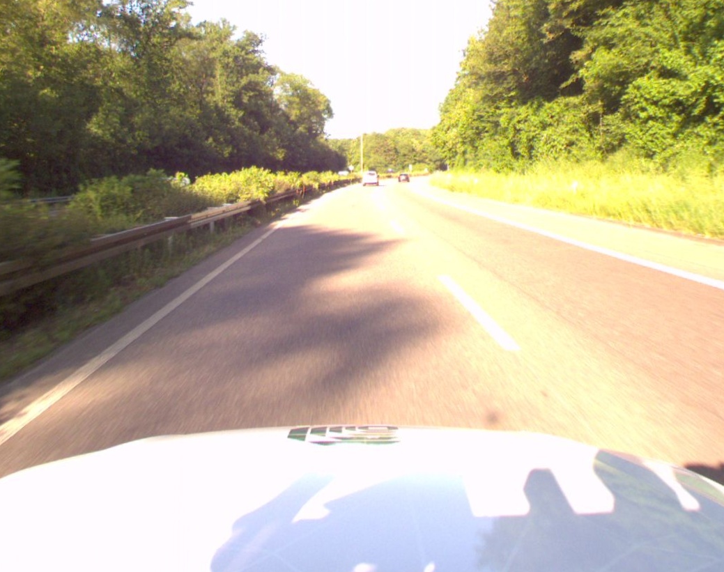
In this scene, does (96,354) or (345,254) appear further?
(345,254)

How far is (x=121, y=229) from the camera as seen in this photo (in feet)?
35.3

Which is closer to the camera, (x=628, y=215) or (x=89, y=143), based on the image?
(x=628, y=215)

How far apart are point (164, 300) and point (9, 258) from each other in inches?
87.1

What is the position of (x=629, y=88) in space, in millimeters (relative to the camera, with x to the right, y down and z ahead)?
(10822, -7946, 27057)

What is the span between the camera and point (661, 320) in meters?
7.09

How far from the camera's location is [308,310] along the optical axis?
25.3ft

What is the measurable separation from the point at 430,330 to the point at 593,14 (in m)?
29.4

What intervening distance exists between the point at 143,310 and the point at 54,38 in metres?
68.7

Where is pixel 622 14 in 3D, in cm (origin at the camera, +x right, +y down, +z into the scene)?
(1055, -1087, 2651)

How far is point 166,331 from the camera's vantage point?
667 centimetres

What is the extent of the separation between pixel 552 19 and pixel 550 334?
32.5m

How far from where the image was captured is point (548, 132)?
40438 mm

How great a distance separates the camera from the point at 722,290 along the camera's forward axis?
28.8 ft

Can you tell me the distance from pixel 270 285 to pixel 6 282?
12.5ft

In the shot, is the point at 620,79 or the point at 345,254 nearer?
the point at 345,254

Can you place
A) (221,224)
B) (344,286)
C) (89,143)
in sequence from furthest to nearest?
(89,143) > (221,224) > (344,286)

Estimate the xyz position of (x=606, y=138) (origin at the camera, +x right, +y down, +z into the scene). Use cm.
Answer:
(1162, -704, 3222)

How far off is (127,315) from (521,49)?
145ft

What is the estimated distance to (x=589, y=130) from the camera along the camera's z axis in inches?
1382

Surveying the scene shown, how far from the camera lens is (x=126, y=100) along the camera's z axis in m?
68.9

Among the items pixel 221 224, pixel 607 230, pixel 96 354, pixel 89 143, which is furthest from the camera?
pixel 89 143

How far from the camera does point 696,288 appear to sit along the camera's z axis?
8.96 metres
